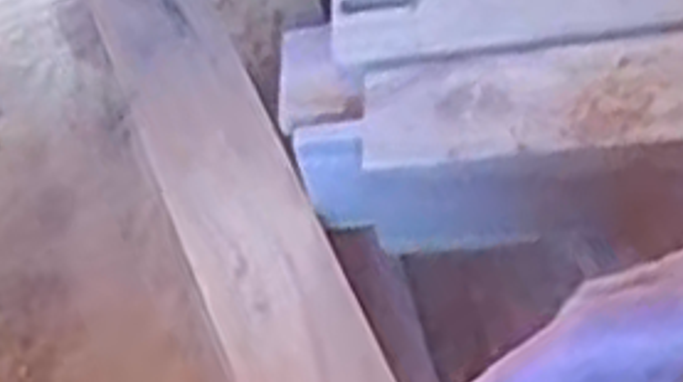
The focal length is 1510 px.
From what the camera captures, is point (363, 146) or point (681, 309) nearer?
point (681, 309)

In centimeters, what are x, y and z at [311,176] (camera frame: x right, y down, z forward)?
(-1.3, -0.6, 64.3)

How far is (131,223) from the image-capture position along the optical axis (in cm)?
74.8

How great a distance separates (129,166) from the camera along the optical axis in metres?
0.772

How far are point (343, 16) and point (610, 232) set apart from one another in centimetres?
14.6

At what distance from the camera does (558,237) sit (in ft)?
2.114

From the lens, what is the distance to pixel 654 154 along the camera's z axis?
595 millimetres

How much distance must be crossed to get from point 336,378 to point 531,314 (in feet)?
0.313

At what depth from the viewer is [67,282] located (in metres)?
0.733

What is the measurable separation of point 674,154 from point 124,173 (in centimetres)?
29.9

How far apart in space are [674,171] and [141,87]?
9.85 inches

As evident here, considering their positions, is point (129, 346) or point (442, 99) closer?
point (442, 99)

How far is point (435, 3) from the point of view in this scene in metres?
0.658

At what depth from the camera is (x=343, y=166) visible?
2.077 ft

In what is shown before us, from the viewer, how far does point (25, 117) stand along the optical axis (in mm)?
803

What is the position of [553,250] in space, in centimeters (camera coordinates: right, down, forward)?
(9.1, 2.5, 65.0)

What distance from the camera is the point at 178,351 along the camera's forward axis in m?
0.697

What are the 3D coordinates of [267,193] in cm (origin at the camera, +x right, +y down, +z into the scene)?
(-3.2, 0.1, 65.9)

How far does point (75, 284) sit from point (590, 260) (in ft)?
0.827

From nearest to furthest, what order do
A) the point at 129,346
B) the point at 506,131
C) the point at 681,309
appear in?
the point at 681,309 → the point at 506,131 → the point at 129,346

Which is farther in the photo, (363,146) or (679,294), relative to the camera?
(363,146)

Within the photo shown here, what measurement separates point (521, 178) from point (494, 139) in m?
0.021

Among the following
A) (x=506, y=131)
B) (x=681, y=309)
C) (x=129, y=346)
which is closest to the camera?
(x=681, y=309)
